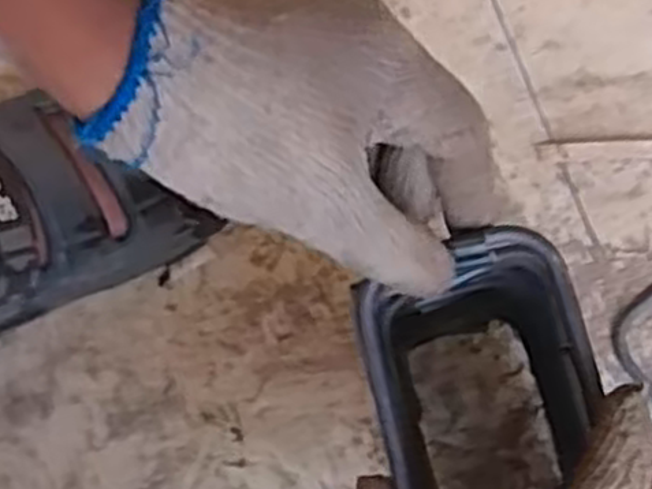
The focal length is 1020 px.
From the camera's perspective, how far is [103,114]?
32.2 centimetres

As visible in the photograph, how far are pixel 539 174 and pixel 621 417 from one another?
27.3cm

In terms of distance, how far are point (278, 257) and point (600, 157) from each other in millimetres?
195

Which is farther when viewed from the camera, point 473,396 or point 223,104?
point 473,396

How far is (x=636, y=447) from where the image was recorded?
0.33 m

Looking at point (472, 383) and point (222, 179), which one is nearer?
point (222, 179)

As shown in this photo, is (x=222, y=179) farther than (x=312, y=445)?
No

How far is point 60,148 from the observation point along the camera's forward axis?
1.830 feet

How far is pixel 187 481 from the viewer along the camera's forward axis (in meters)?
0.57

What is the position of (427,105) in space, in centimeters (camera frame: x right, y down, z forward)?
(3.4, -4.7, 34.4)

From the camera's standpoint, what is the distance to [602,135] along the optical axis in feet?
1.92

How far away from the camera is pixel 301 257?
1.921 ft

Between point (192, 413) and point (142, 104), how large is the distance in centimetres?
29.0

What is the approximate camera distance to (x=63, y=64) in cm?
31.6

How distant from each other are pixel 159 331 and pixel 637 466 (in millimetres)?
325

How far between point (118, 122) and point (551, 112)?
33.6cm

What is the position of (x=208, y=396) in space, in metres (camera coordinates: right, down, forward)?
(-0.064, 0.084, 0.576)

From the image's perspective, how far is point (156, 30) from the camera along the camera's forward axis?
1.046 ft

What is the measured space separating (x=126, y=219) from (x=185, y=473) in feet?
0.47

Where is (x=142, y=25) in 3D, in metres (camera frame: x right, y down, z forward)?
(-0.056, -0.067, 0.319)

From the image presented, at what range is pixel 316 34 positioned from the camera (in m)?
0.33
